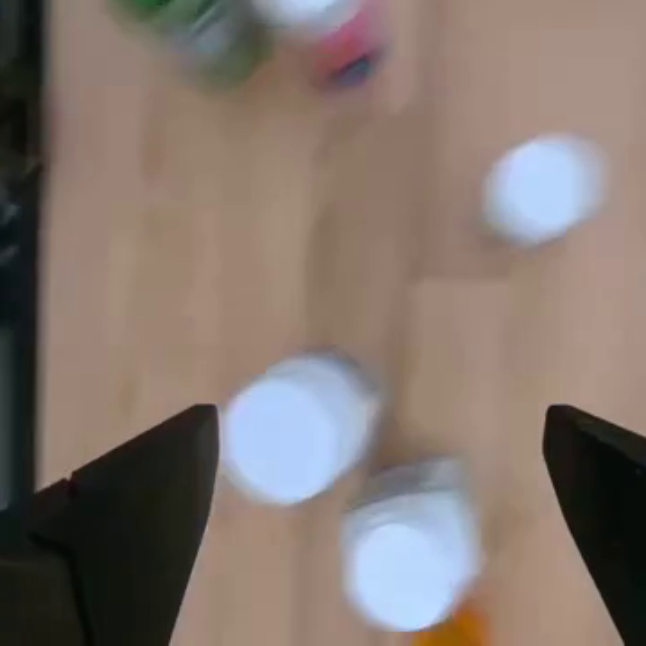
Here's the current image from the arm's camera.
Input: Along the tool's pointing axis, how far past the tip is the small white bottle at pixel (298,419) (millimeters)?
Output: Something like 66 millimeters.
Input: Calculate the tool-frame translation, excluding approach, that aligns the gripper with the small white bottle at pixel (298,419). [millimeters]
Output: It's 21 millimeters to the left and 36 millimeters down.
